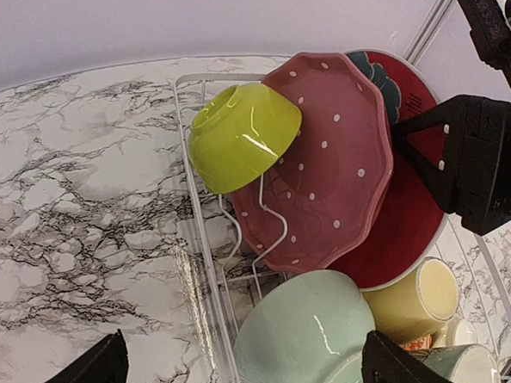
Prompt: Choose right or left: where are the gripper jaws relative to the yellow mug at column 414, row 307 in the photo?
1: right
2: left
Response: 2

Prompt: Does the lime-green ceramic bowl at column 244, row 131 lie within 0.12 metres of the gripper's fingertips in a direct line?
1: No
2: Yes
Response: 1

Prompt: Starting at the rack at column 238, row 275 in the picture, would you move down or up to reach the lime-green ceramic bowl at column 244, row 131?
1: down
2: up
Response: 2

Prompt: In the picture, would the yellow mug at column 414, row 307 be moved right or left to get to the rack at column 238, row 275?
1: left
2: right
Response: 1

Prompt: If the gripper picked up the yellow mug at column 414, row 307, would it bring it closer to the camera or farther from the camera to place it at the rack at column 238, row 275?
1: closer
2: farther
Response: 2

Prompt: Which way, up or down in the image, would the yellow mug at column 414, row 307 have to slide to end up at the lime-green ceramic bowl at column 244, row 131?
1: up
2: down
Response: 1

